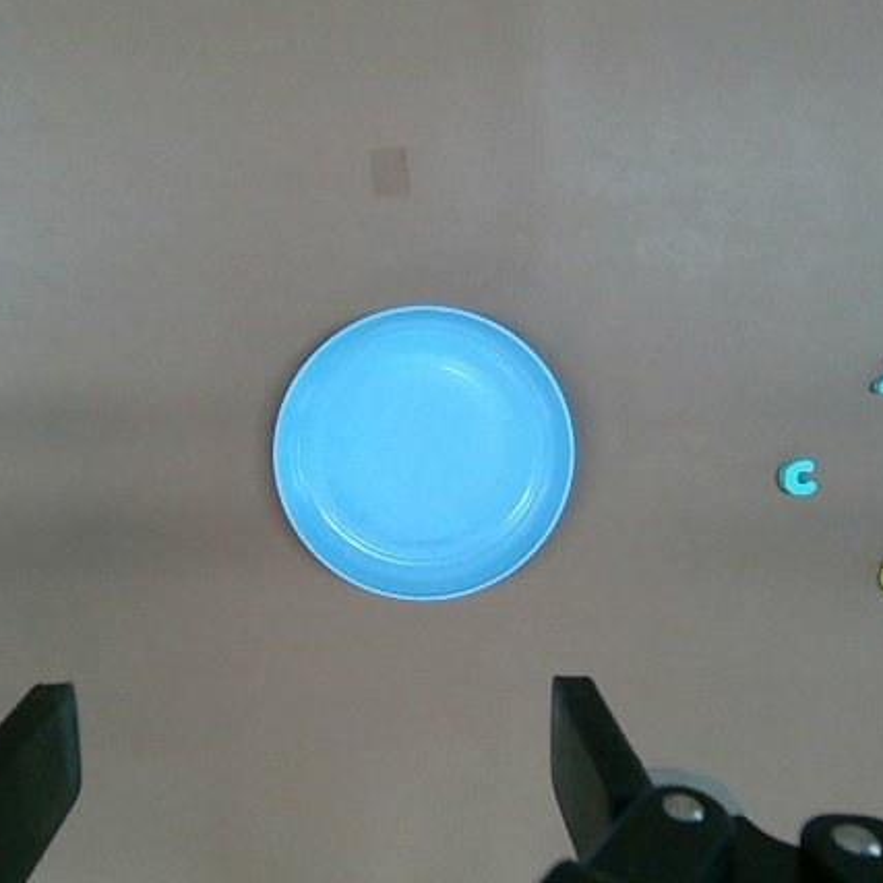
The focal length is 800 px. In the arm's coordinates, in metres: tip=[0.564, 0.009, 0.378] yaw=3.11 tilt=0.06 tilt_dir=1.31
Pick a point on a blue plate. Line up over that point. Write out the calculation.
Blue plate: pixel (427, 439)
Spot straight below the gripper: (363, 403)
Gap right in the image: about 0.043 m
Gap up in the image: about -0.026 m
Image right, in the arm's axes = (cos(yaw), sin(yaw)) = (cos(3.11), sin(3.11)) = (-1.000, 0.032)
Image up, in the arm's axes = (-sin(yaw), cos(yaw)) = (-0.032, -1.000)
Move = gap right * image right + gap up * image up = 0.043 * (-1.000, 0.032) + (-0.026) * (-0.032, -1.000) = (-0.042, 0.027) m
Target = tip + move = (0.564, 0.009) + (-0.042, 0.027) = (0.522, 0.036) m
Distance to move = sqrt((-0.042)^2 + 0.027^2) = 0.050 m
Lined up before the move (within 0.02 m)? 0.050 >= 0.02, so no
